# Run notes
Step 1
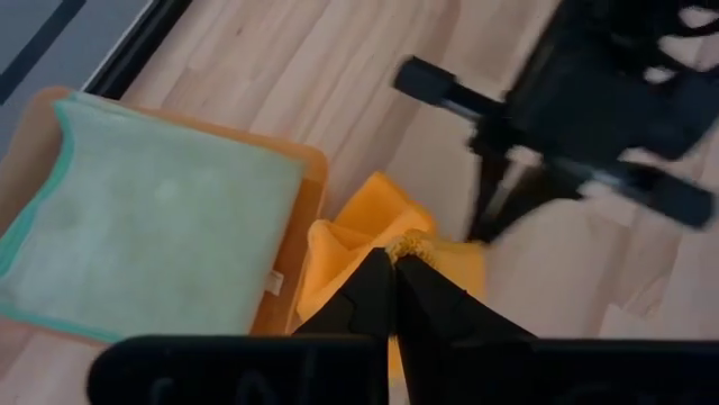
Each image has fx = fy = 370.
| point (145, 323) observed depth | 26 cm |
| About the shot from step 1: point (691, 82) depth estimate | 16 cm |
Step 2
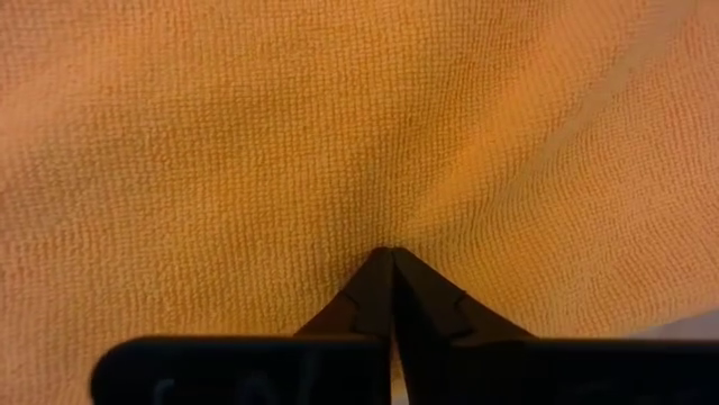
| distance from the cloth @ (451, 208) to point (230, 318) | 7 cm |
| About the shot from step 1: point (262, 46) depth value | 35 cm |
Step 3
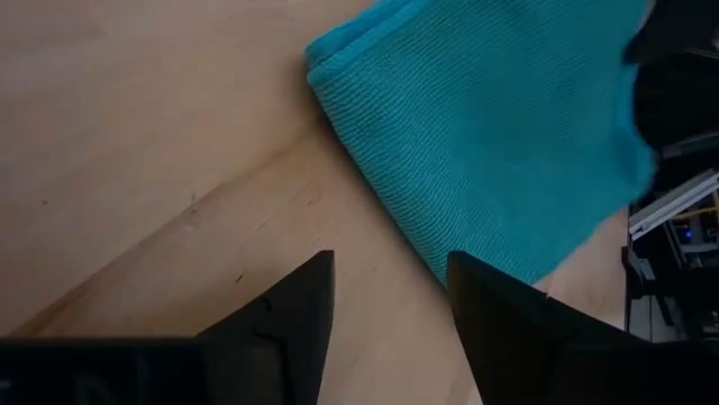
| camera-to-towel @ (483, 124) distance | 15 cm |
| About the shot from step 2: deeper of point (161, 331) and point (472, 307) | point (161, 331) |
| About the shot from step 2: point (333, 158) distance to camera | 9 cm |
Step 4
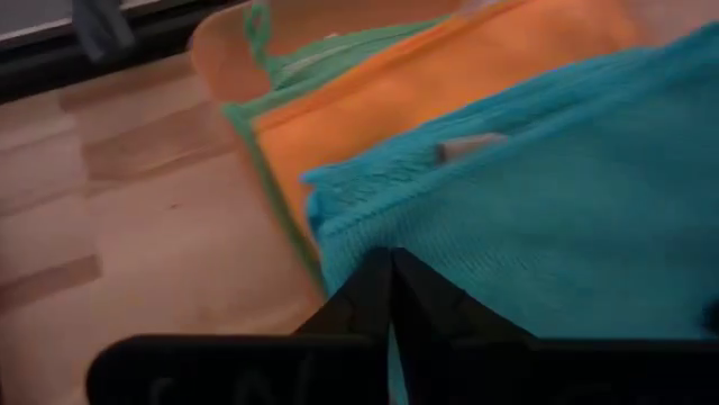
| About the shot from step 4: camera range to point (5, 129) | 17 cm |
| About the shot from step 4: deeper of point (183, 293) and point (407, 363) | point (183, 293) |
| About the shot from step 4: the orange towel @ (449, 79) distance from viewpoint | 15 cm |
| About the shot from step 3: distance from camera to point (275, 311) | 7 cm |
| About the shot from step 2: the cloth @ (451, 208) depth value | 10 cm |
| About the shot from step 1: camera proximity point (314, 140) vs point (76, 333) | point (76, 333) |
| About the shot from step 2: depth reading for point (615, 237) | 11 cm |
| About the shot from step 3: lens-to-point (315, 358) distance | 8 cm |
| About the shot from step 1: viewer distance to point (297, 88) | 35 cm |
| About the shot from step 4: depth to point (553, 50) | 15 cm |
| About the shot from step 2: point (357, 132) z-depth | 9 cm |
